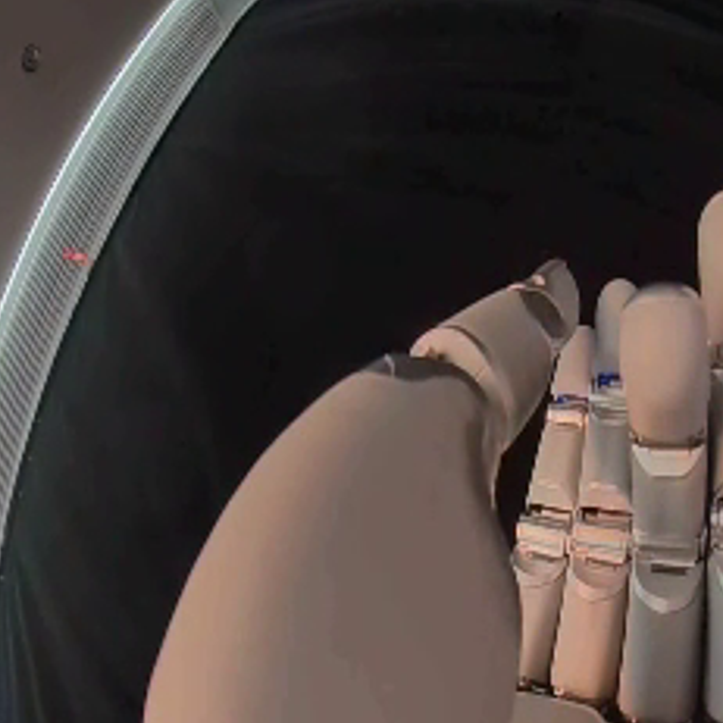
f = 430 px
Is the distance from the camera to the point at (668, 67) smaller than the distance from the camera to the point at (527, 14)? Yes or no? Yes
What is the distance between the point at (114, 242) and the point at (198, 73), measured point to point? That's roughly 25.4 in.
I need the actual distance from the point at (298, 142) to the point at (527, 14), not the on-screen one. ~24.3 in
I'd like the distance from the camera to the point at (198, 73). Roughly 61.6 in.
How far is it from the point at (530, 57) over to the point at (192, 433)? Roughly 38.1 in in a straight line.
